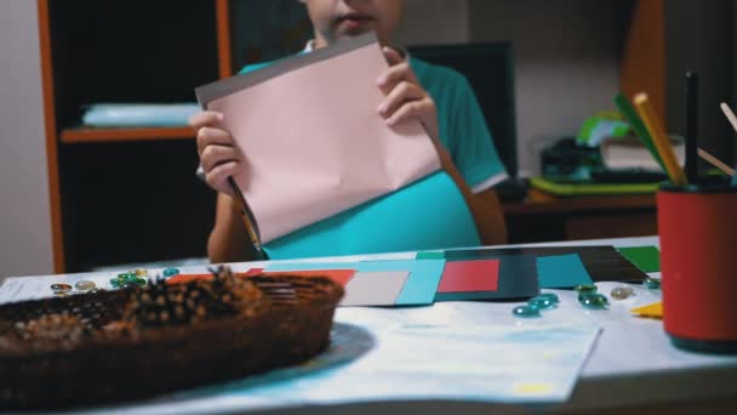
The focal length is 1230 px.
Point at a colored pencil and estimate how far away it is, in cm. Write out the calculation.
Position in the image: (691, 126)
Endpoints: (691, 72), (692, 182)
Size in pixels = √((692 - 691)² + (182 - 72)²) = 110 px
True size ≈ 8.6 cm
Distance from the camera = focal length · true size / size in pixels = 1230 · 8.6 / 110 = 96.2 cm
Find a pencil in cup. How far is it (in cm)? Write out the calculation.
Position in the image: (660, 140)
Endpoints: (638, 94), (681, 185)
Size in pixels = √((681 - 638)² + (185 - 94)²) = 101 px
True size ≈ 7.6 cm
Distance from the camera = focal length · true size / size in pixels = 1230 · 7.6 / 101 = 92.6 cm
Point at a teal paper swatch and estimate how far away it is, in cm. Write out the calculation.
Position in the image: (409, 291)
Endpoints: (268, 266), (439, 282)
Size in pixels = √((439 - 268)² + (282 - 266)²) = 172 px
True size ≈ 16.5 cm
Distance from the camera = focal length · true size / size in pixels = 1230 · 16.5 / 172 = 118.0 cm
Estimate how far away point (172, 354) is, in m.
0.886
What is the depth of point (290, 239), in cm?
143.2
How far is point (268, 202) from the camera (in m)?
1.405
